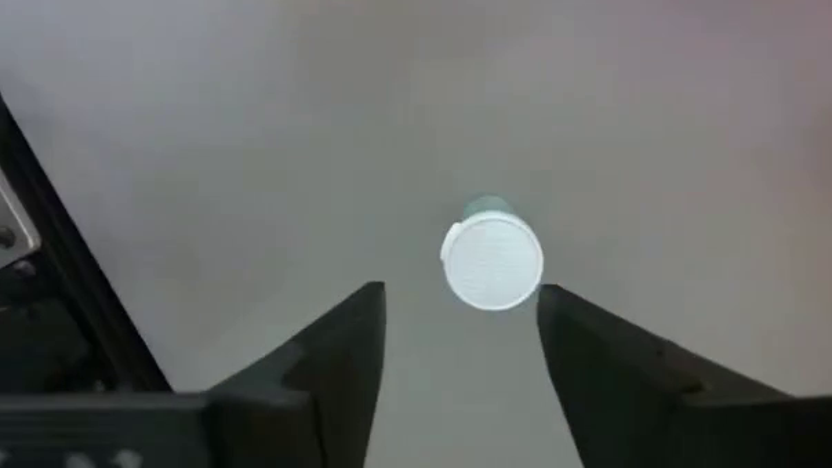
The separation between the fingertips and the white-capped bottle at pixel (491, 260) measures 2.1 centimeters.
